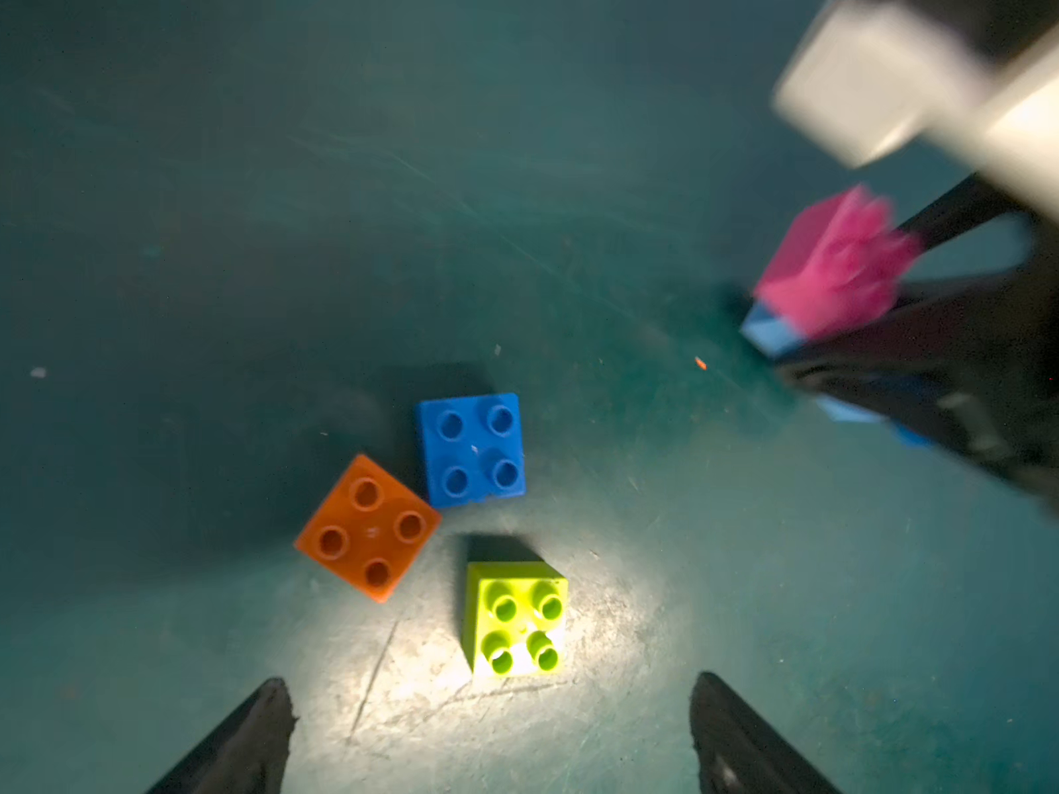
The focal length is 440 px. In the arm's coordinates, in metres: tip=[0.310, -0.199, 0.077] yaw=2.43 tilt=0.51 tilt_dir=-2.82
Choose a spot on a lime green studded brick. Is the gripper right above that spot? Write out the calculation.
Lime green studded brick: at (515, 617)
Going straight down, the gripper lands at: (442, 567)
Offset right in the picture ≈ 0.020 m
Offset up in the picture ≈ -0.011 m
Picture right, in the arm's axes = (cos(yaw), sin(yaw)) = (cos(2.43), sin(2.43)) = (-0.757, 0.653)
Picture up, in the arm's axes = (-sin(yaw), cos(yaw)) = (-0.653, -0.757)
Move = offset right * picture right + offset up * picture up = 0.020 * (-0.757, 0.653) + (-0.011) * (-0.653, -0.757) = (-0.008, 0.021) m
Goal = tip + move = (0.310, -0.199) + (-0.008, 0.021) = (0.302, -0.178) m
Length of the move = sqrt((-0.008)^2 + 0.021^2) = 0.022 m
Lined up (within 0.02 m)? 0.022 >= 0.02, so no
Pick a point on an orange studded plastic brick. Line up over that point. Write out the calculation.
Orange studded plastic brick: at (368, 529)
Going straight down, the gripper lands at: (442, 567)
Offset right in the picture ≈ -0.026 m
Offset up in the picture ≈ 0.019 m
Picture right, in the arm's axes = (cos(yaw), sin(yaw)) = (cos(2.43), sin(2.43)) = (-0.757, 0.653)
Picture up, in the arm's axes = (-sin(yaw), cos(yaw)) = (-0.653, -0.757)
Move = offset right * picture right + offset up * picture up = -0.026 * (-0.757, 0.653) + 0.019 * (-0.653, -0.757) = (0.007, -0.031) m
Goal = tip + move = (0.310, -0.199) + (0.007, -0.031) = (0.317, -0.230) m
Length of the move = sqrt(0.007^2 + (-0.031)^2) = 0.032 m
Lined up before moving (within 0.02 m)? 0.032 >= 0.02, so no
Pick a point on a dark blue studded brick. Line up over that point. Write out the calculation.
Dark blue studded brick: at (472, 450)
Going straight down, the gripper lands at: (442, 567)
Offset right in the picture ≈ 0.006 m
Offset up in the picture ≈ 0.039 m
Picture right, in the arm's axes = (cos(yaw), sin(yaw)) = (cos(2.43), sin(2.43)) = (-0.757, 0.653)
Picture up, in the arm's axes = (-sin(yaw), cos(yaw)) = (-0.653, -0.757)
Move = offset right * picture right + offset up * picture up = 0.006 * (-0.757, 0.653) + 0.039 * (-0.653, -0.757) = (-0.030, -0.026) m
Goal = tip + move = (0.310, -0.199) + (-0.030, -0.026) = (0.280, -0.225) m
Length of the move = sqrt((-0.030)^2 + (-0.026)^2) = 0.040 m
Lined up before moving (within 0.02 m)? 0.040 >= 0.02, so no
